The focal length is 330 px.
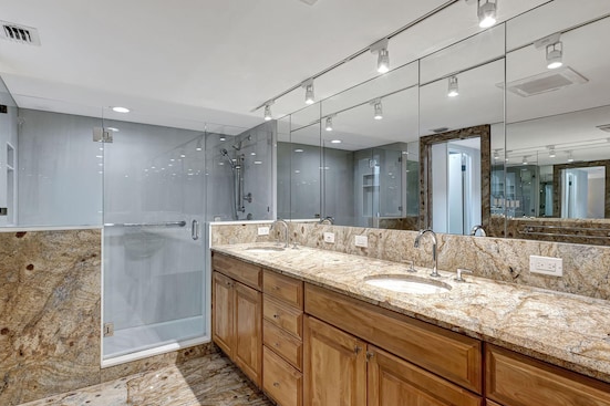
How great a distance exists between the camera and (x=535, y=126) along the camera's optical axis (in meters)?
1.61

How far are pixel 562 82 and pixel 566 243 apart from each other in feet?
2.53

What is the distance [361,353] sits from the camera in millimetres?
1479

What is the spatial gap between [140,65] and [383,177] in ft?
6.20

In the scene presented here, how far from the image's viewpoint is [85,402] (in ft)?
8.06

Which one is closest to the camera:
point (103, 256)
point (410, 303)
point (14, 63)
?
point (410, 303)

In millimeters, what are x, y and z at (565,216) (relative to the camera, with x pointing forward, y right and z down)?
(1476, 1209, 61)

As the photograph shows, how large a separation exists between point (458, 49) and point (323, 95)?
4.00 ft

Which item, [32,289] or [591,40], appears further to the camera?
[32,289]

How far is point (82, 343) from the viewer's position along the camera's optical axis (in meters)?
2.68

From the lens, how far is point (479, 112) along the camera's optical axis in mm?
1797

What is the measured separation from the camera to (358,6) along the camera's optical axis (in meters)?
1.57

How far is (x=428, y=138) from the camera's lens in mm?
2037

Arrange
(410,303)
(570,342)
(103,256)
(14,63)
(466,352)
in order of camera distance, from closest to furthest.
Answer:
(570,342)
(466,352)
(410,303)
(14,63)
(103,256)

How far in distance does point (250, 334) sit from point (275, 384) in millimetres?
415

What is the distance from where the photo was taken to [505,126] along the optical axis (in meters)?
1.71

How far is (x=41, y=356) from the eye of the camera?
2.55 meters

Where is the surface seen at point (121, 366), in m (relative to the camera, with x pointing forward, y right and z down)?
(2.79, -1.52, 1.35)

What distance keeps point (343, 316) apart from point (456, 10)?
1.59 meters

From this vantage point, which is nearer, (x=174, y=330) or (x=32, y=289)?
(x=32, y=289)

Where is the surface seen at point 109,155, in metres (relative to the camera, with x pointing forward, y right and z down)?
(3.43, -2.00, -0.49)

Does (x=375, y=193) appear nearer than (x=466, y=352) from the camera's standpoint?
No

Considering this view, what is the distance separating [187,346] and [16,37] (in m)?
2.61
